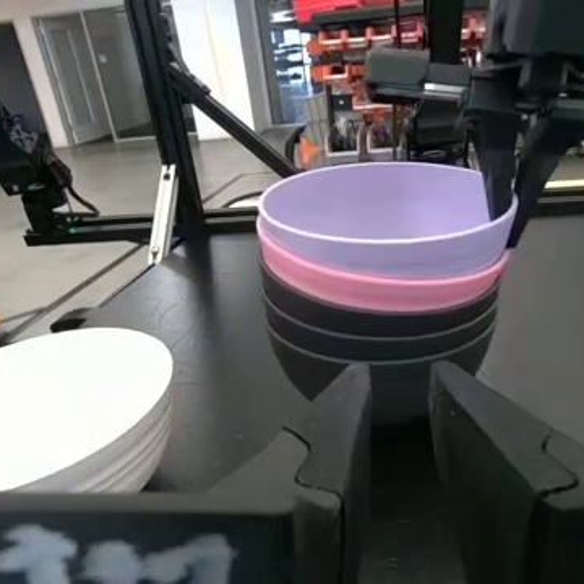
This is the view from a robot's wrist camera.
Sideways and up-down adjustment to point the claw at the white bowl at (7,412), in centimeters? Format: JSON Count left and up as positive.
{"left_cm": 21.0, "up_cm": -11.6}
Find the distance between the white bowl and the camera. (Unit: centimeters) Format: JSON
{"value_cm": 30.6}
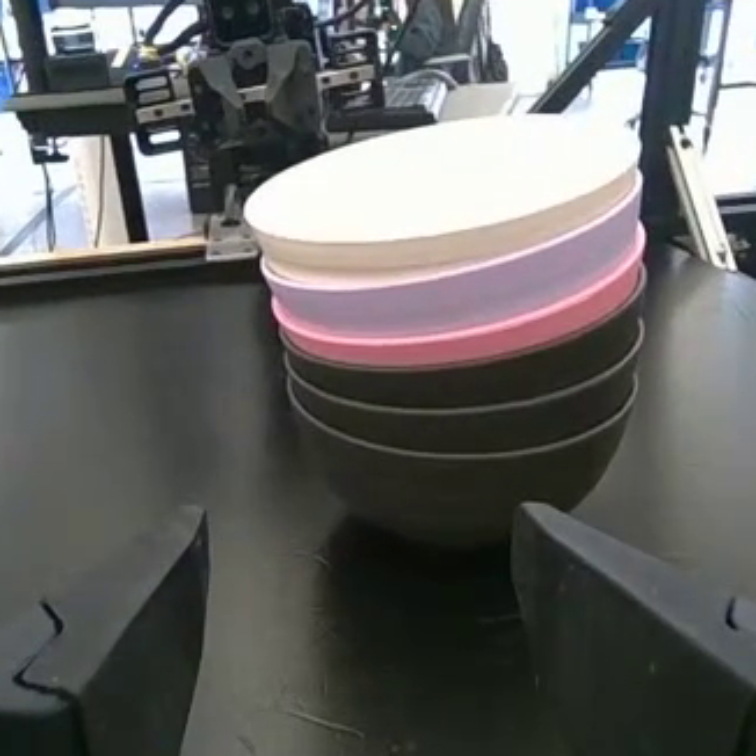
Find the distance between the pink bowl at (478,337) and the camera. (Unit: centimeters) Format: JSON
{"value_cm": 25.0}
